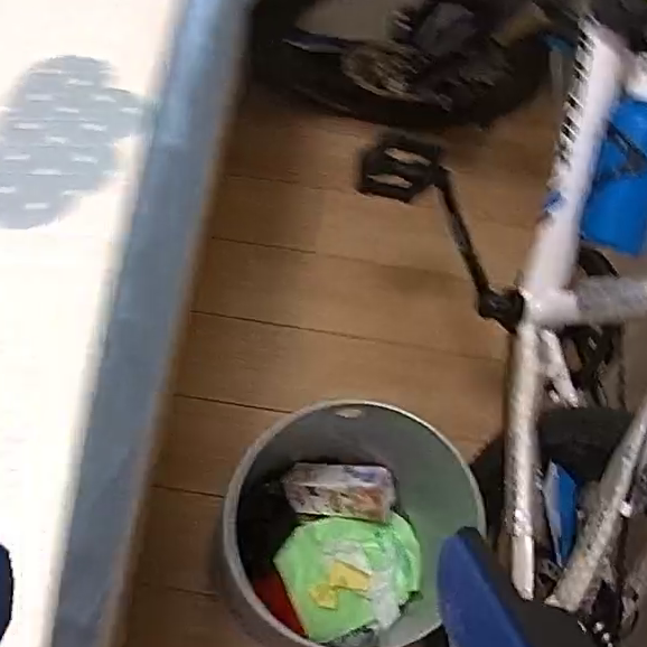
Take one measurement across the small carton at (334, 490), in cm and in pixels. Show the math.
Actual size ≈ 12.7 cm
Edges: (283, 489), (396, 493)
Size in pixels = √((396 - 283)² + (493 - 489)²) = 113 px
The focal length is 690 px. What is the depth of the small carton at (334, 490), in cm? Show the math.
Distance = focal length × actual size / size in pixels = 690 × 12.7 / 113 = 77.5 cm
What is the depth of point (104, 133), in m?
0.43
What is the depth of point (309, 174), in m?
1.02
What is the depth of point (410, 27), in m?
0.84
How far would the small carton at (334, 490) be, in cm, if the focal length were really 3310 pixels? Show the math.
Distance = focal length × actual size / size in pixels = 3310 × 12.7 / 113 = 372.0 cm
